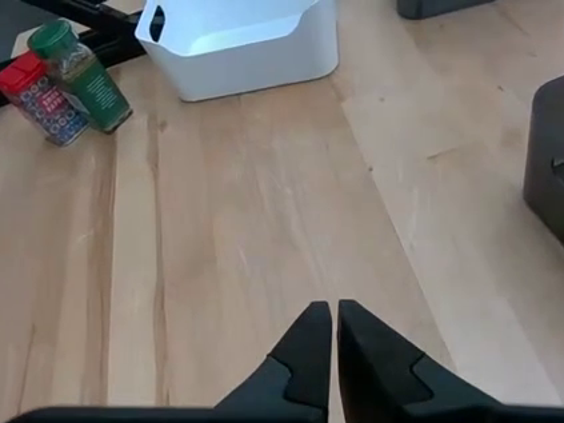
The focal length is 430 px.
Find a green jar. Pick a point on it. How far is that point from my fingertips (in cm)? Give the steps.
Where the fingertips would meet: pixel (331, 314), depth ≈ 10.9 cm
Green jar: pixel (76, 68), depth ≈ 42.1 cm
Forward = object depth − fingertip depth = 42.1 − 10.9 = 31.2 cm
Right of the fingertips ≈ -22.0 cm
Down from the fingertips ≈ -18.8 cm
Straight-line distance = √(forward² + right² + down²) = √(31.2² + (-22.0)² + (-18.8)²) = 42.6 cm
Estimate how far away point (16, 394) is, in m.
0.33
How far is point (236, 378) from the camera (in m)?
0.29
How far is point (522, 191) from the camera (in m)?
0.32
